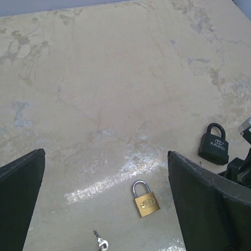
1. Is the brass padlock @ [145, 198] positioned less than 0.18m from the arm's fingertips? (yes/no)
No
2. What advance is still needed to bring the fingertips level with the black padlock @ [214, 144]? Use metres. Just the number.
0.167
3. I need to center on the black padlock @ [214, 144]. Shift left or right?
right
